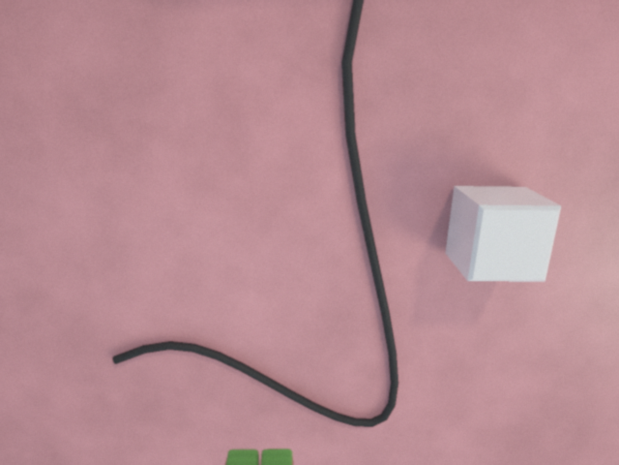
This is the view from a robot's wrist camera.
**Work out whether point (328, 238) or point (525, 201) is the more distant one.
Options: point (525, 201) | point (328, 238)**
point (328, 238)

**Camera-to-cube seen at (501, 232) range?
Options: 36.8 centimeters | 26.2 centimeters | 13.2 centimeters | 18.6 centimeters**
18.6 centimeters

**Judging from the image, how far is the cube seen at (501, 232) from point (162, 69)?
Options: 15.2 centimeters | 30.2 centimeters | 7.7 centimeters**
15.2 centimeters

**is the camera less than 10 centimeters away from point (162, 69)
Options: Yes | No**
No

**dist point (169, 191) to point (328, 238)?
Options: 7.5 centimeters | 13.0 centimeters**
7.5 centimeters

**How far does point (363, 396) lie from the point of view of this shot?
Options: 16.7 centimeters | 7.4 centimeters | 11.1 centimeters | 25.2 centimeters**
25.2 centimeters

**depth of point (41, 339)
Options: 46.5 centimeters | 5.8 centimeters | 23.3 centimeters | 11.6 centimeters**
23.3 centimeters

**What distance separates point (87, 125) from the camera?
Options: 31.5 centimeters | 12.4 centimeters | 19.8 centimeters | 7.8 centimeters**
19.8 centimeters

